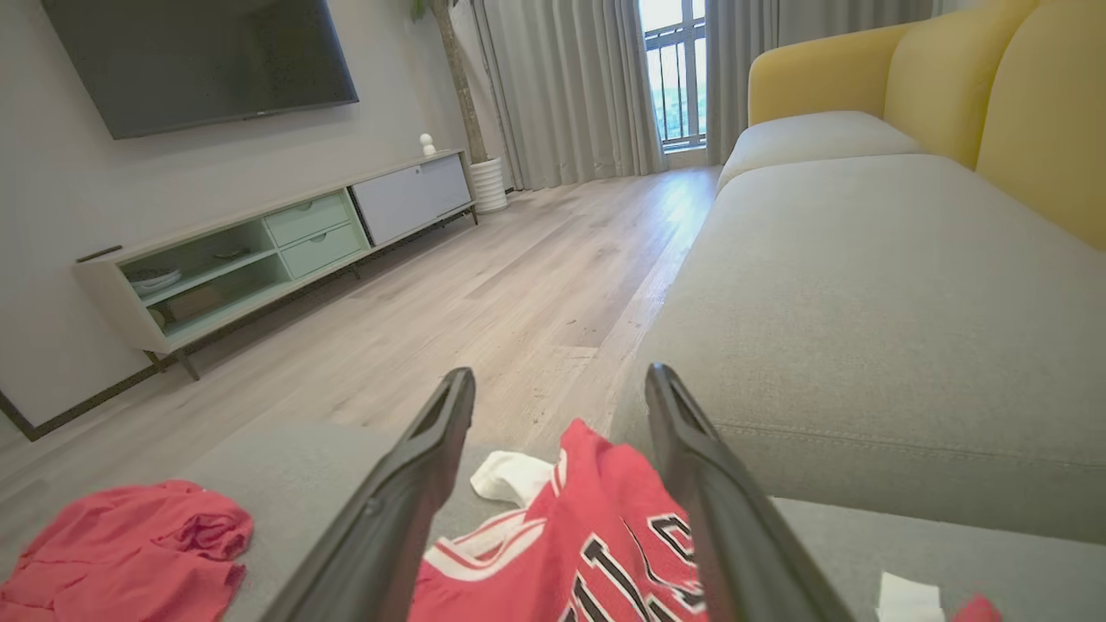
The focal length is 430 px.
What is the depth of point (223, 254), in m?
1.812
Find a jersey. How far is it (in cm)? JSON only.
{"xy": [581, 558], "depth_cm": 21.3}
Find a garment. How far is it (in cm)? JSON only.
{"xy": [128, 562], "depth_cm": 29.3}
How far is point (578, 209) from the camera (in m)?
2.741
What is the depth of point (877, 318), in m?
0.441
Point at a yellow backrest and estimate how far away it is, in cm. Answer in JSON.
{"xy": [1020, 145], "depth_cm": 78.3}
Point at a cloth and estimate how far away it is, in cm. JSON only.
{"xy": [512, 476], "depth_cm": 33.0}
